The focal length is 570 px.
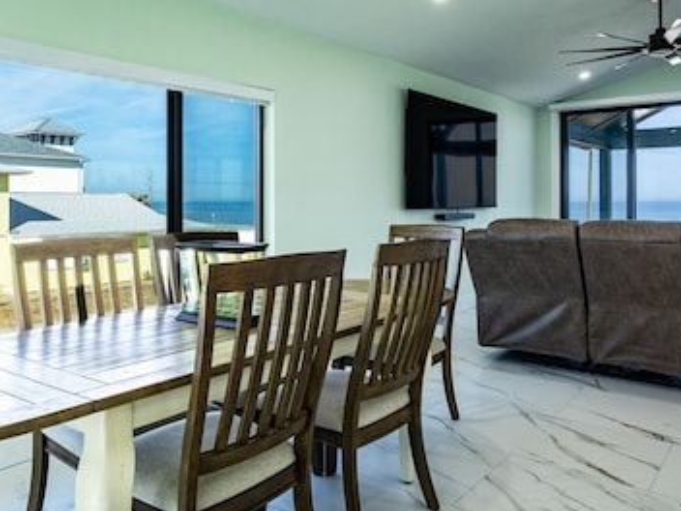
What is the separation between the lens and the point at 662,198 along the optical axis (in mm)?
7401

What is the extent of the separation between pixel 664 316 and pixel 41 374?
323 centimetres

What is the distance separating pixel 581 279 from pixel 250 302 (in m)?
2.71

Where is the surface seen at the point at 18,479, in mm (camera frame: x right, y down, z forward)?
(-1381, 946, 2647)

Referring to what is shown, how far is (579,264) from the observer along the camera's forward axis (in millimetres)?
3471

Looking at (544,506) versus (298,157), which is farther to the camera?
(298,157)

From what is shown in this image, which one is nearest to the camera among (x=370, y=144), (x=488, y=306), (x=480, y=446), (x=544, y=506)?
(x=544, y=506)

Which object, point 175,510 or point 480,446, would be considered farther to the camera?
point 480,446

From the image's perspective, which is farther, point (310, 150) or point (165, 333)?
point (310, 150)

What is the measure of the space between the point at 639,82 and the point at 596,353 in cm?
532

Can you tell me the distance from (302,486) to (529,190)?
283 inches

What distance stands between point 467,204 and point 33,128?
4.44m

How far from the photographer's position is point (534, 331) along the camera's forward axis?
384 centimetres

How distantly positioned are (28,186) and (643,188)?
7304 millimetres

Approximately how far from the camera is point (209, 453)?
5.07 feet

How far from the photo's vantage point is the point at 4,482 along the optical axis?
261cm

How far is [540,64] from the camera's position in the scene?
623 centimetres

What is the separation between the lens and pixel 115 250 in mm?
2435

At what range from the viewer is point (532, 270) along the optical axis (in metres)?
3.66

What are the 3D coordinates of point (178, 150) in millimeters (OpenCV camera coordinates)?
(-1066, -711, 3785)

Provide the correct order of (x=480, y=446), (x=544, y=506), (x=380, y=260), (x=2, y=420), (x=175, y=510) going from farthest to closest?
(x=480, y=446) → (x=544, y=506) → (x=380, y=260) → (x=175, y=510) → (x=2, y=420)

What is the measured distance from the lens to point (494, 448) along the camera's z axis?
281 centimetres

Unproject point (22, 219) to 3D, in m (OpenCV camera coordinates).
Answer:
(-1.69, -0.20, 3.12)
